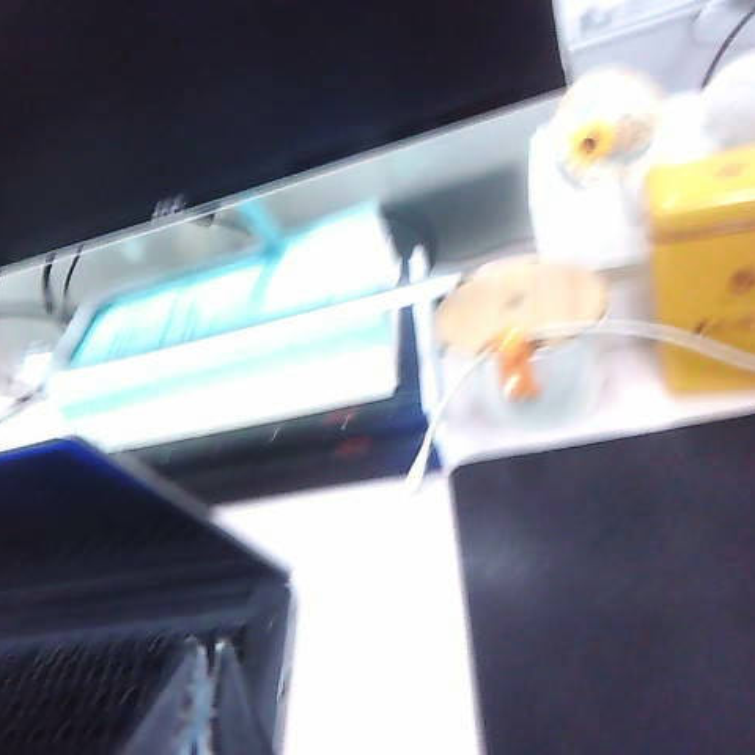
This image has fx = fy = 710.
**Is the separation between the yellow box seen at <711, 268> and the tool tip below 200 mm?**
No

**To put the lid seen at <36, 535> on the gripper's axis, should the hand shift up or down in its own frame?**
down

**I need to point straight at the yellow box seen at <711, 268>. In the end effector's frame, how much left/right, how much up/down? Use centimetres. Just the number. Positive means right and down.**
(23.8, 7.4)

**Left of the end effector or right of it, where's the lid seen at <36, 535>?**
left

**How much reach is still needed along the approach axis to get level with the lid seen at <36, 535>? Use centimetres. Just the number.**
17.7

